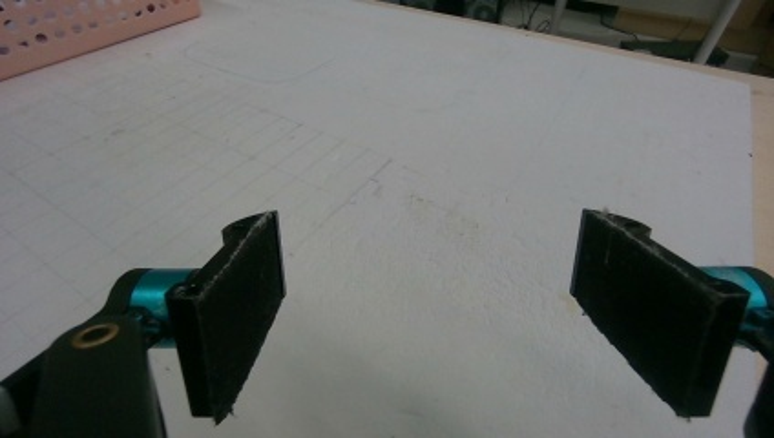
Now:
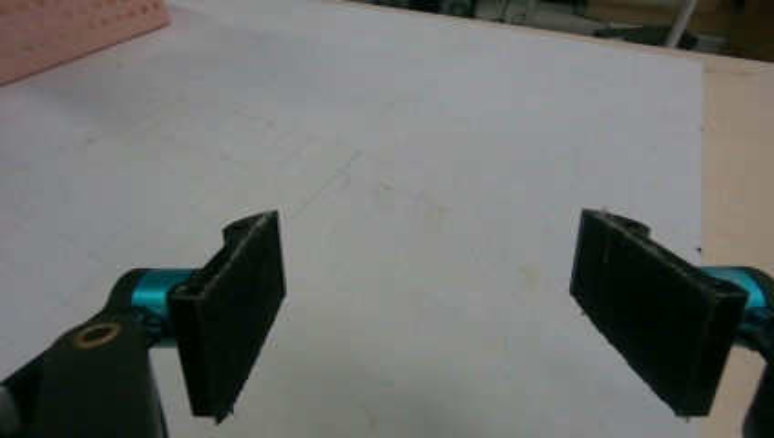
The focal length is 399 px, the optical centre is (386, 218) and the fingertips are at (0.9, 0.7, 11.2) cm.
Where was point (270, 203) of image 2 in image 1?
[298, 208]
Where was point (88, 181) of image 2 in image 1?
[114, 173]
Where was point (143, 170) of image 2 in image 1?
[170, 165]
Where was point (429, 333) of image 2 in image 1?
[463, 358]
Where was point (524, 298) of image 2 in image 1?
[564, 328]
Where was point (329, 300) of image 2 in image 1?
[357, 314]
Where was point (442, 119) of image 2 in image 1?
[476, 129]
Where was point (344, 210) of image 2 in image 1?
[374, 220]
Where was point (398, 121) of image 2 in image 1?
[431, 129]
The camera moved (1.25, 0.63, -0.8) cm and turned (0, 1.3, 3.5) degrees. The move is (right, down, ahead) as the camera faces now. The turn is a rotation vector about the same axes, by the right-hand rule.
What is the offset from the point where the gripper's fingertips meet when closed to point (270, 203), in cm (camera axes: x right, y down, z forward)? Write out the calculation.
Same point in image 1: (298, 208)
Lens distortion: small
Corrected for the turn = (298, 208) rotated by (0, -1.3, -3.5) degrees = (288, 214)
Shift in x = 288 - 270 = 18 px
Pixels from centre = 288 - 386 = -98 px
Depth = (focal length × move right - pixels from centre × move ahead) / shift = (399 × 1.25 - (-98) × (-0.8)) / 18 = (498.75 - 78.4) / 18 = 420.35 / 18 = 23.4 cm
Right of the camera = (x - centre x) × depth / focal length = (270 - 386) × 23.4 / 399 = -6.8 cm
Down from the camera = (y - centre y) × depth / focal length = (203 - 218) × 23.4 / 399 = -0.9 cm
Offset = (right, down, depth) - fingertips = (-6.8, -0.9, 23.4) - (0.9, 0.7, 11.2) = (-7.7, -1.6, 12.2) cm
Between the fingers? no
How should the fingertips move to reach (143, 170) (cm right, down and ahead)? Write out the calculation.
Same point in image 1: (170, 165)
Lens distortion: small, but the point shifts too little to triangulate reliably
Depth by eye ≈ 25.9 cm
Right of the camera ≈ -16.0 cm
Down from the camera ≈ -3.1 cm
Offset = (right, down, depth) - fingertips = (-16.0, -3.1, 25.9) - (0.9, 0.7, 11.2) = (-16.9, -3.8, 14.7) cm
Between the fingers? no
